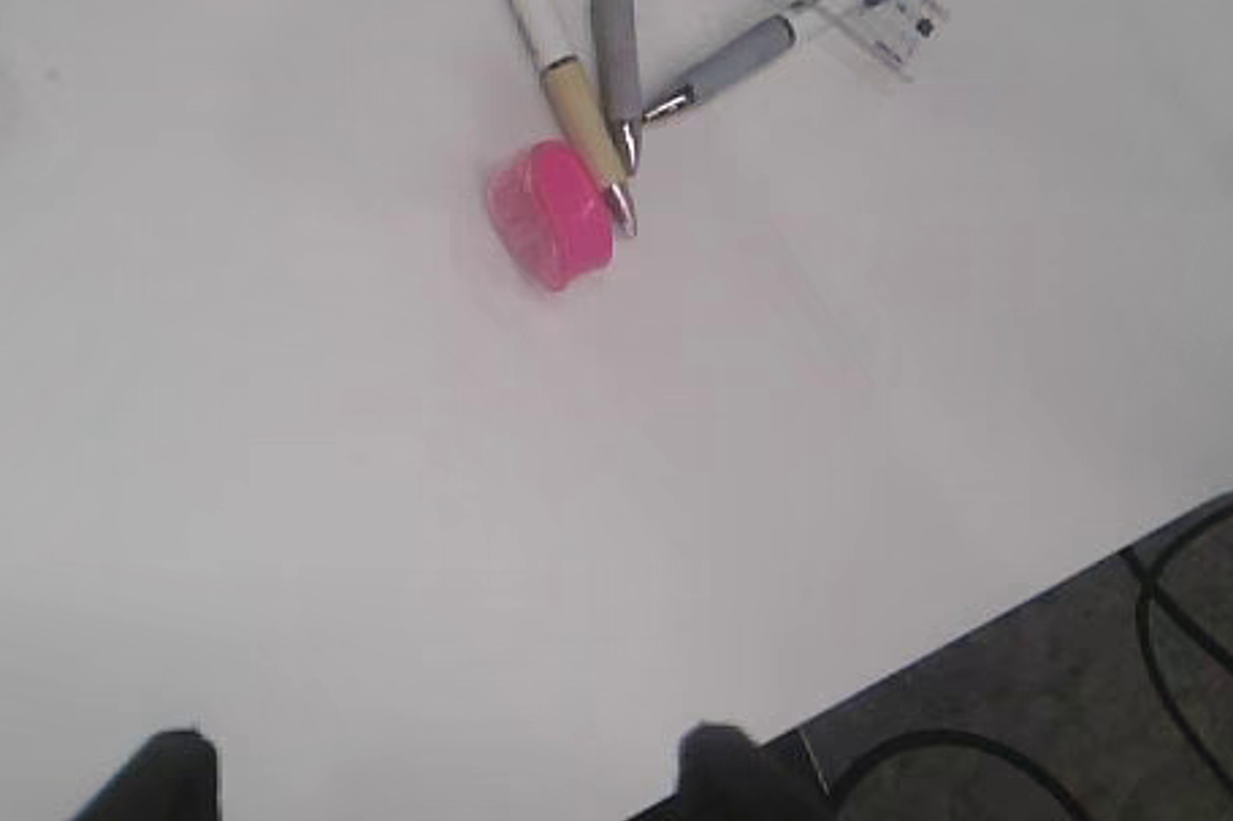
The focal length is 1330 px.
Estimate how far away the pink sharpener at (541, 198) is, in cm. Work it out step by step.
Actual size ≈ 3.6 cm
Edge pixels: (520, 157), (582, 274)
Size in pixels = sqrt((582 - 520)^2 + (274 - 157)^2) = 132 px
Depth = focal length * actual size / size in pixels = 1330 * 3.6 / 132 = 36.3 cm
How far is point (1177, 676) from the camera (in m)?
1.46
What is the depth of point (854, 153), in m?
0.42
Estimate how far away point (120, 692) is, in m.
0.35
